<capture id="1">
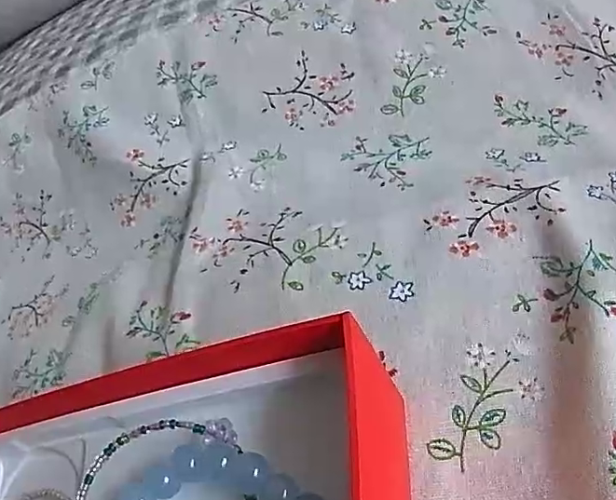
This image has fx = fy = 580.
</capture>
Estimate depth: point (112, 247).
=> 34.0 cm
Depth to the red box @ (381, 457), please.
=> 14.3 cm
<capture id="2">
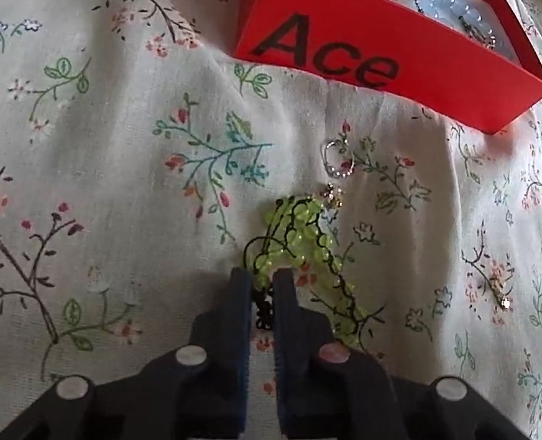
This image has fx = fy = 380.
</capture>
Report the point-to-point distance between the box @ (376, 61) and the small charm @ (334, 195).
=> 6.9 cm
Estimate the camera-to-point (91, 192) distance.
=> 11.8 cm
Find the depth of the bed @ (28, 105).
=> 11.6 cm
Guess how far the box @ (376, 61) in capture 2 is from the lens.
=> 16.5 cm
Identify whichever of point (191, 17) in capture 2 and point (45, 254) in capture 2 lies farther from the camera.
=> Point (191, 17) in capture 2
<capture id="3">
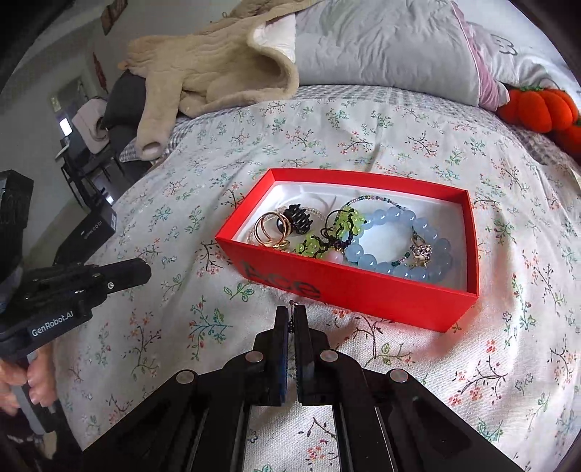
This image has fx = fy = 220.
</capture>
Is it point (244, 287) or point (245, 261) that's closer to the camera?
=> Point (245, 261)
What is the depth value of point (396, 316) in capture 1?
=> 21.2 cm
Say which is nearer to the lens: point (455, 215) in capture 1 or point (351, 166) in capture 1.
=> Point (455, 215) in capture 1
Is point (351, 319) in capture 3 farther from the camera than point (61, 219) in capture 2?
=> Yep
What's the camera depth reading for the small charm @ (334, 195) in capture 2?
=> 15.9 cm
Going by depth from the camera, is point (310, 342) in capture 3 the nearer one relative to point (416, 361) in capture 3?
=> Yep
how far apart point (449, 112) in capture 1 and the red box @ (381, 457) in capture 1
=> 21.1 cm
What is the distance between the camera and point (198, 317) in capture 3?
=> 18.3 cm
